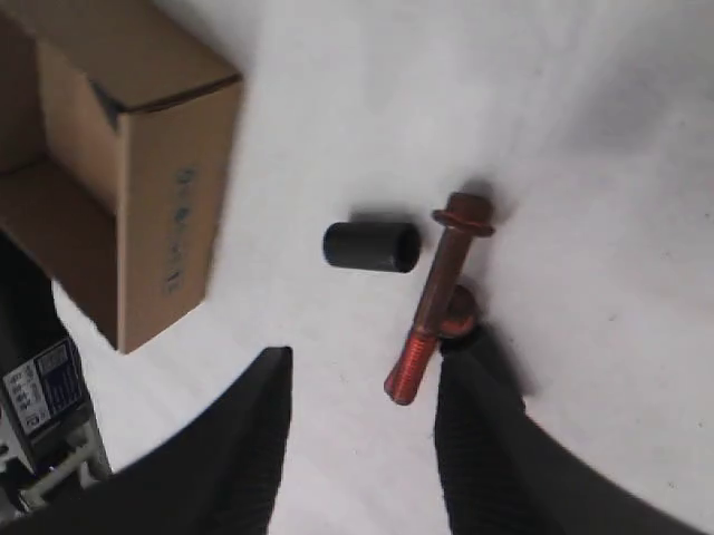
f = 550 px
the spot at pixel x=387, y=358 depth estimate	237 mm.
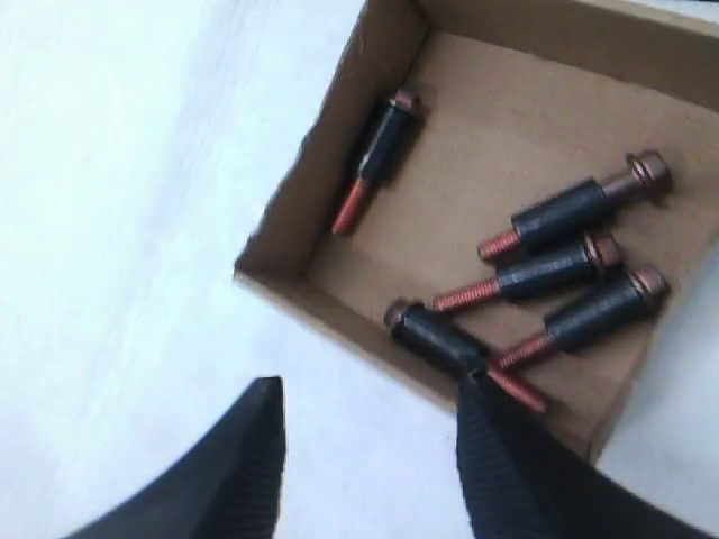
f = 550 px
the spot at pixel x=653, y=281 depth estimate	201 mm.
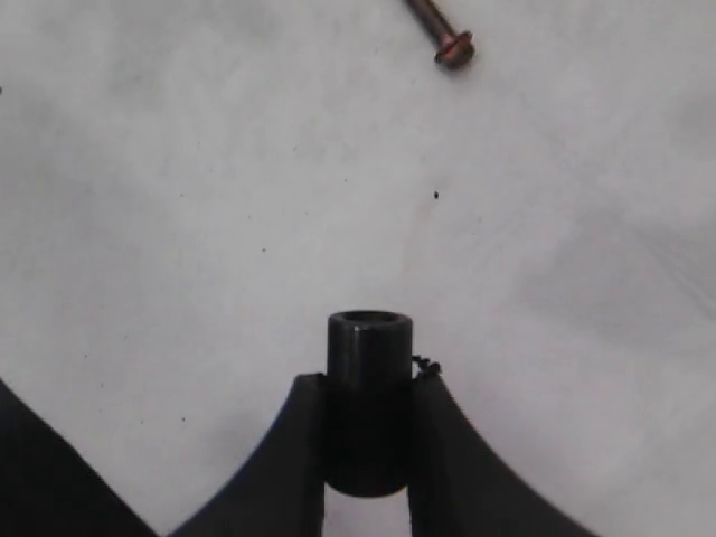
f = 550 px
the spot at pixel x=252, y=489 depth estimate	75 mm.
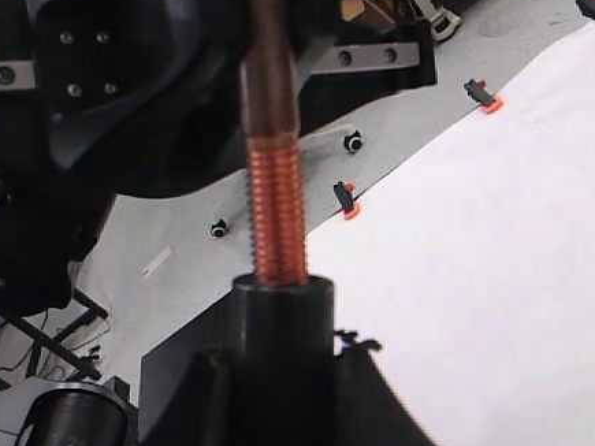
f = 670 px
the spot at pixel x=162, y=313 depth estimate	2296 mm.
